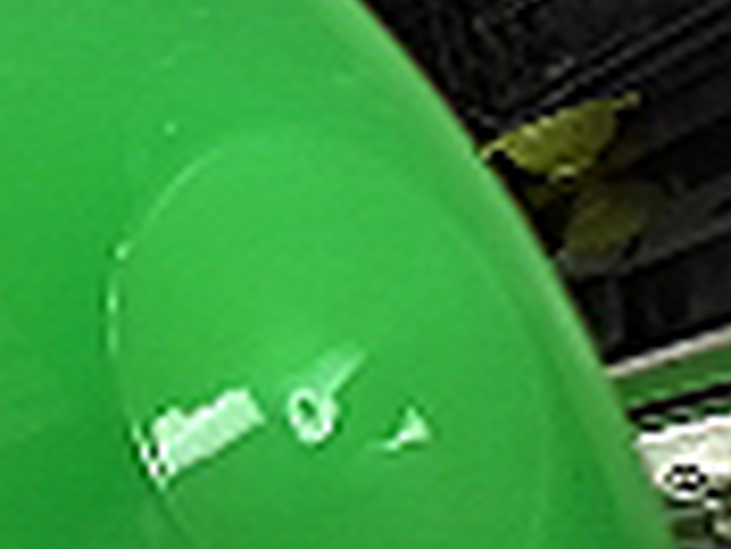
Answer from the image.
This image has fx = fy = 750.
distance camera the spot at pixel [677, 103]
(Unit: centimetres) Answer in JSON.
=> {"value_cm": 61.6}
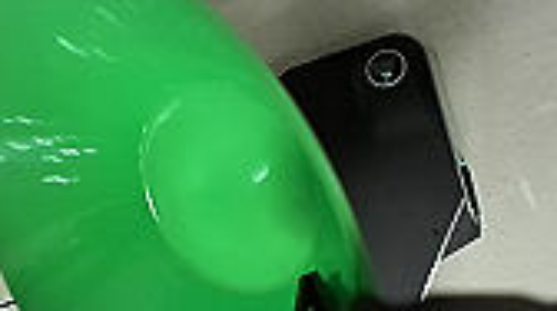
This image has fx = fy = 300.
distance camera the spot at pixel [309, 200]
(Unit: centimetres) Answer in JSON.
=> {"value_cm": 15.1}
